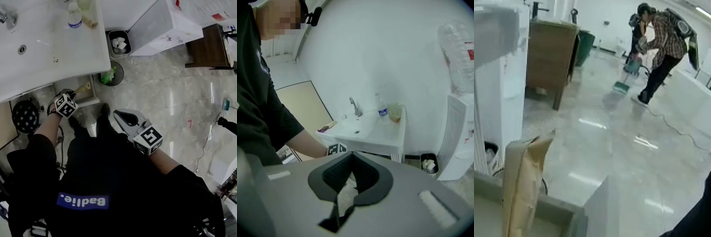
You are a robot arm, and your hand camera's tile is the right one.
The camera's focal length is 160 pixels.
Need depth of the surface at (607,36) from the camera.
Around 5515 millimeters.
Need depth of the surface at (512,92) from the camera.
Around 765 millimeters.
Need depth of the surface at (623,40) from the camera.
Around 5586 millimeters.
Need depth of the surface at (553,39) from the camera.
Around 1317 millimeters.
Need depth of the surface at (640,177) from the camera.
Around 1283 millimeters.
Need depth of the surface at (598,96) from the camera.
Around 2322 millimeters.
